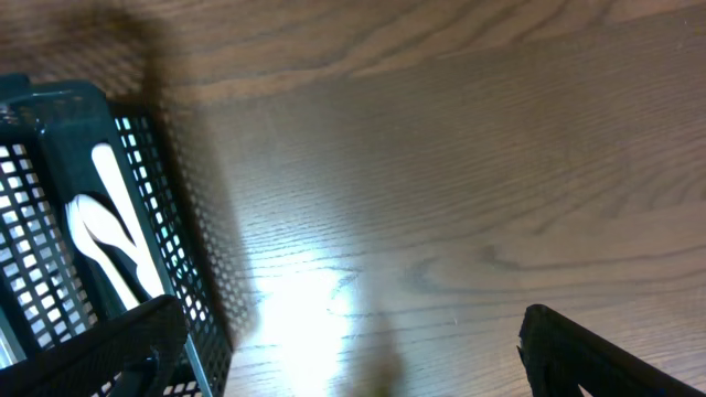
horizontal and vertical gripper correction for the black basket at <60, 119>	left by 0.243 m, up by 0.007 m
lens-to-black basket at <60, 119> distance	0.295 m
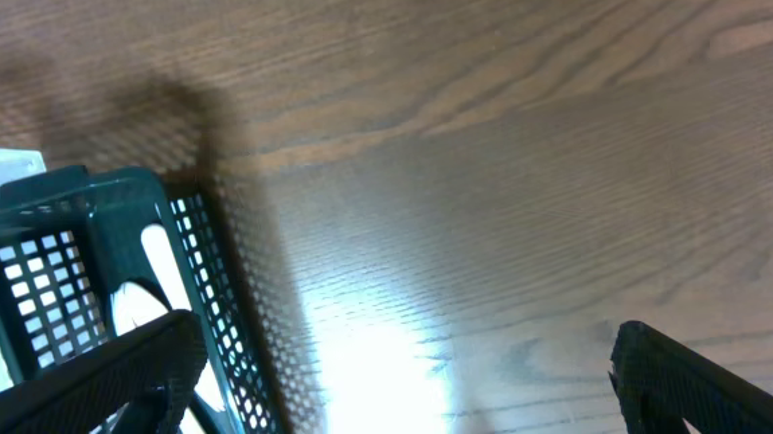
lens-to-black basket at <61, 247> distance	0.315 m
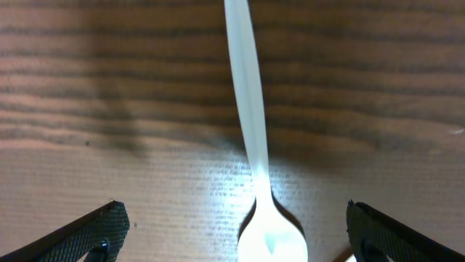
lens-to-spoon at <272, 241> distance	0.130 m
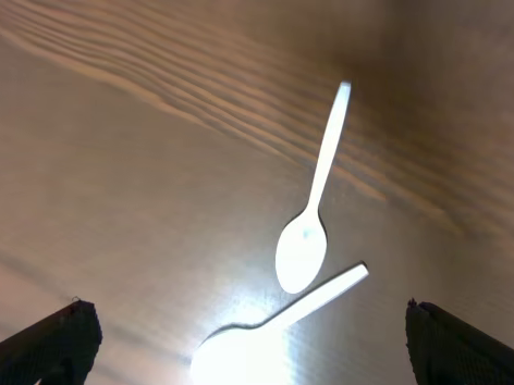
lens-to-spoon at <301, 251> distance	0.281 m
